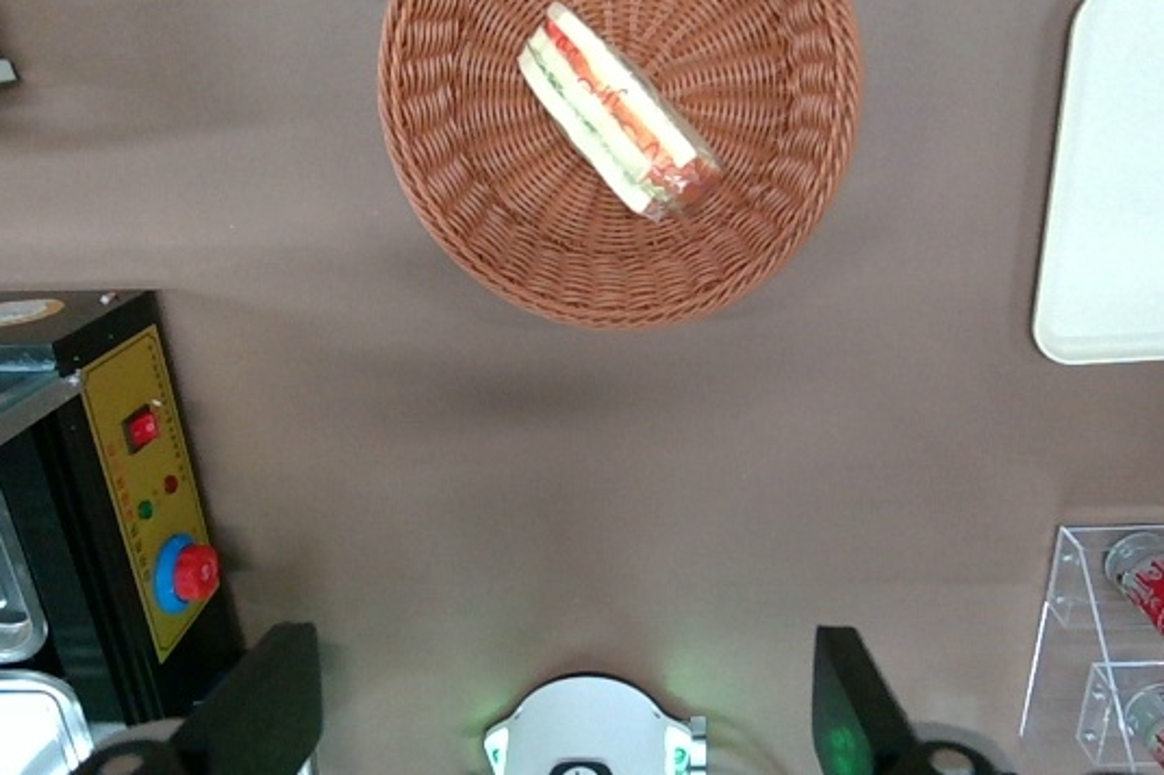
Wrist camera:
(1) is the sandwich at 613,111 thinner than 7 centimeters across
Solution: yep
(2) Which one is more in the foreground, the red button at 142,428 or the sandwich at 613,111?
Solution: sandwich
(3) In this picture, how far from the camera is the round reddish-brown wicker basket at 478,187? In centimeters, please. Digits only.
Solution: 56.7
